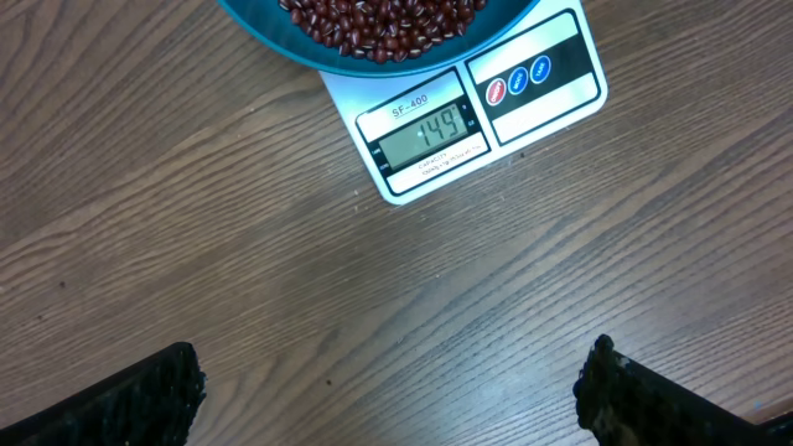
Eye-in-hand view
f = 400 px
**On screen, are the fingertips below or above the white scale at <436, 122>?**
below

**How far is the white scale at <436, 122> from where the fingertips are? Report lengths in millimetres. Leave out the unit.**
181

